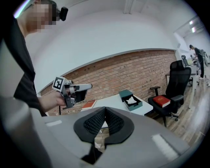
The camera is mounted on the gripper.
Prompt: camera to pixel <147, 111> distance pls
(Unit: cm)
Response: about 28 cm

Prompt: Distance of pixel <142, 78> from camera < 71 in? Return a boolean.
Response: true

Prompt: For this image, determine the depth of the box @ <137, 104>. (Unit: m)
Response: about 0.38 m

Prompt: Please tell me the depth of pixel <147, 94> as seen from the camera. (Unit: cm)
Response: about 88 cm

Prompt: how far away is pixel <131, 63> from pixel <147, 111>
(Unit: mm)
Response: about 850 mm

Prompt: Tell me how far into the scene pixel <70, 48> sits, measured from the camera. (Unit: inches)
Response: about 29 in

